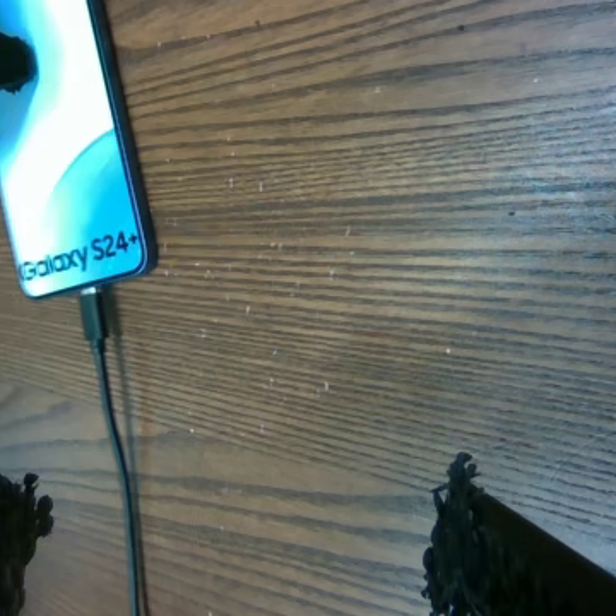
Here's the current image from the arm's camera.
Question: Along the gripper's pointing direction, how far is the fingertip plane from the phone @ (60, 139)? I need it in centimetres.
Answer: 16.8 centimeters

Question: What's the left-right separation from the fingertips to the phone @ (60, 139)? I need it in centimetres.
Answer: 7.6 centimeters to the left

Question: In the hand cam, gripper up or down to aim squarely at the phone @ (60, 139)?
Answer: Up

